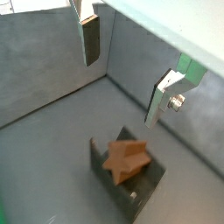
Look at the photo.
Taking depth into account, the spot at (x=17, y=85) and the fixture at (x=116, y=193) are 13 inches apart.
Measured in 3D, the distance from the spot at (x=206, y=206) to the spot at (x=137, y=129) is 8 inches.
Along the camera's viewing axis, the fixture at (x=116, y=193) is 10 inches out.
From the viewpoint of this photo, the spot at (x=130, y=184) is 11 inches away.
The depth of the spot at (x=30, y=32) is 15 inches.
